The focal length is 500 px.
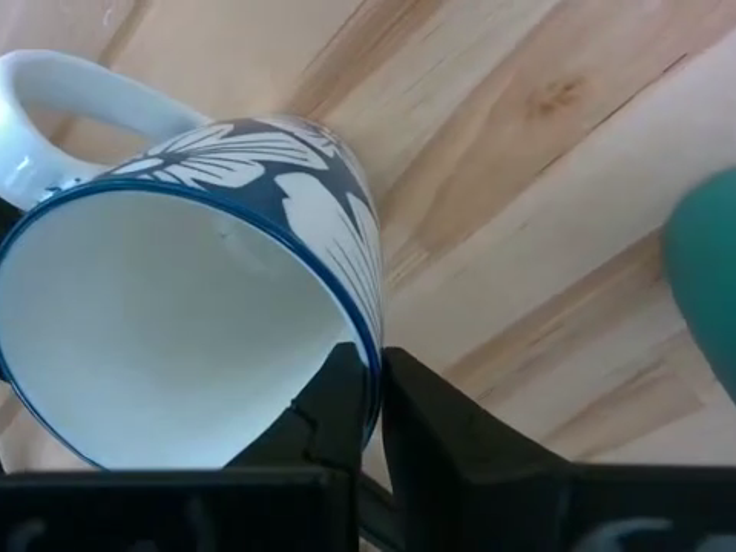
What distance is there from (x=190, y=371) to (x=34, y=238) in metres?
0.054

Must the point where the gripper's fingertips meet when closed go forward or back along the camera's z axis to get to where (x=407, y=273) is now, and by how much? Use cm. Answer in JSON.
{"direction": "forward", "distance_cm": 10.9}

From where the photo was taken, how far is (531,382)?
0.250m

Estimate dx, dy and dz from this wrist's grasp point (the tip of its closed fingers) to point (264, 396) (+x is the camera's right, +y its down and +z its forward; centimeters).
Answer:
(-2.8, 1.2, 2.3)

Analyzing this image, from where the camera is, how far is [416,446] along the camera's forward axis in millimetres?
72

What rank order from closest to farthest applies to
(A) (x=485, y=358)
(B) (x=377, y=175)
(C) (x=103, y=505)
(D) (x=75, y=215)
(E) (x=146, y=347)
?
(C) (x=103, y=505) < (D) (x=75, y=215) < (E) (x=146, y=347) < (B) (x=377, y=175) < (A) (x=485, y=358)

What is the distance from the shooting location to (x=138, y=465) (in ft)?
0.377

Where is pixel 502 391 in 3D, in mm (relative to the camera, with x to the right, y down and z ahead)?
(66, 58, 253)

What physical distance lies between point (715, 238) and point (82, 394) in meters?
0.180

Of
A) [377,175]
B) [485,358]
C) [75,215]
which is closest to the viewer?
[75,215]

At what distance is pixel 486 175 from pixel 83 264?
0.149 m

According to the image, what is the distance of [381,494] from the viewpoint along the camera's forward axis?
279 millimetres

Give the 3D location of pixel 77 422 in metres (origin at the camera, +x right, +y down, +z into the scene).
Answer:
(-0.069, 0.035, 0.110)

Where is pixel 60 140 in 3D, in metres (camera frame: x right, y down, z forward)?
(-0.122, -0.054, 0.187)

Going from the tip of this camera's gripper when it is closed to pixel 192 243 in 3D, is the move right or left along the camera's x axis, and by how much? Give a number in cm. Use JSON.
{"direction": "left", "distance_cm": 4.7}

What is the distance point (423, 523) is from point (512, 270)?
0.162 metres

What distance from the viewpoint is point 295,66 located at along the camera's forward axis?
17.7 cm

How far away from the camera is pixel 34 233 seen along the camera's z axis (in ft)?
0.291

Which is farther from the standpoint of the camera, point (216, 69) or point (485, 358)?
point (485, 358)

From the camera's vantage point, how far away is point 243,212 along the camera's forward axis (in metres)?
0.081

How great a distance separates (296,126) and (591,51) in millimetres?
106

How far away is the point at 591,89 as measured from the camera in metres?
0.184

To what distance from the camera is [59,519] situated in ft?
0.109

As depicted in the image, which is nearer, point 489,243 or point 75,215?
point 75,215

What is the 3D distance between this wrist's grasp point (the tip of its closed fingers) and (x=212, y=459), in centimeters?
4.8

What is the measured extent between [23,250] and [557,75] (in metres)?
0.174

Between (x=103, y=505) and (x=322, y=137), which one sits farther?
(x=322, y=137)
